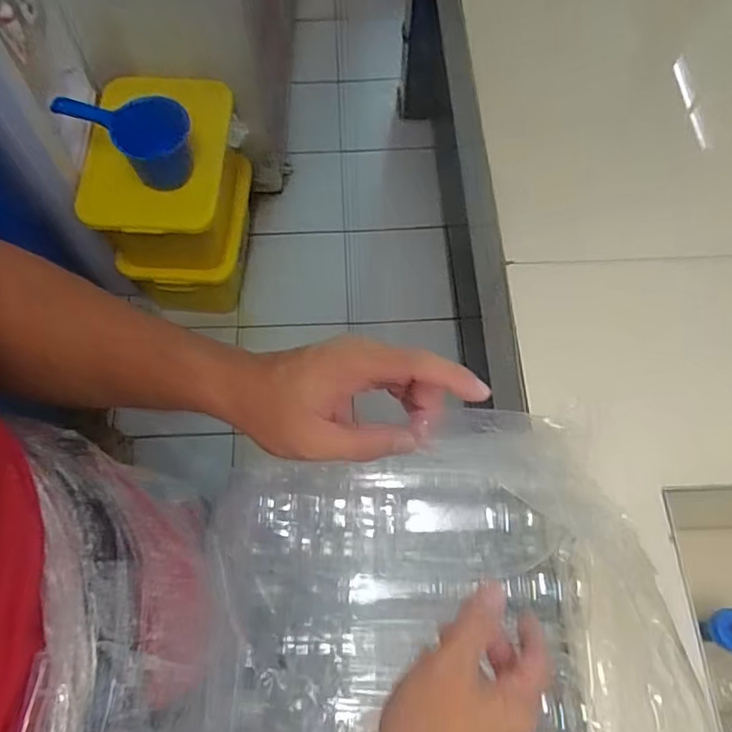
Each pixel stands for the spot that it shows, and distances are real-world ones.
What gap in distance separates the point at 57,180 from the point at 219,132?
1.160 feet

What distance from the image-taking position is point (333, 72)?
2.000 metres

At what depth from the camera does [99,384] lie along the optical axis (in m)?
0.383

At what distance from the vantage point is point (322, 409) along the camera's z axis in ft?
1.089

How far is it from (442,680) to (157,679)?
16.2cm

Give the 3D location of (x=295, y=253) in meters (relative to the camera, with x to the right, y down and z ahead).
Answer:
(-0.217, -0.346, 1.764)

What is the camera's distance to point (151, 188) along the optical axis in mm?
1213

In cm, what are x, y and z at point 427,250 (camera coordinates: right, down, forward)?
(18.2, -34.6, 172.7)

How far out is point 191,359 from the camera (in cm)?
36.1

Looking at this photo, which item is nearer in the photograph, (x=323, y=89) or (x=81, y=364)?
(x=81, y=364)

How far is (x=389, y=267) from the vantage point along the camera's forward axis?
176.5cm

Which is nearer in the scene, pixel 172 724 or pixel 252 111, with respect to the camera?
pixel 172 724

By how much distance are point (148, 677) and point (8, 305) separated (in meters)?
0.249

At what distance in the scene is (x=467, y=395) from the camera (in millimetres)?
316

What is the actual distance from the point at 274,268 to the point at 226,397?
1486 millimetres

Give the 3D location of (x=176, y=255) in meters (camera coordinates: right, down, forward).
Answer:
(-0.451, -0.263, 1.369)

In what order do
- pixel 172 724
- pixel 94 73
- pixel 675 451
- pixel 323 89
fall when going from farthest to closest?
pixel 323 89 → pixel 94 73 → pixel 675 451 → pixel 172 724

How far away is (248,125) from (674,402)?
1119mm

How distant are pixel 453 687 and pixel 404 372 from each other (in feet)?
0.584

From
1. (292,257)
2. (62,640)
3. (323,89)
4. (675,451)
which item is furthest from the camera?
(323,89)

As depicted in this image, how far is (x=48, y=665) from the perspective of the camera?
265mm

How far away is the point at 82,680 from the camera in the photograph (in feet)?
0.932

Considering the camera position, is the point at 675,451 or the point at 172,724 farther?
the point at 675,451
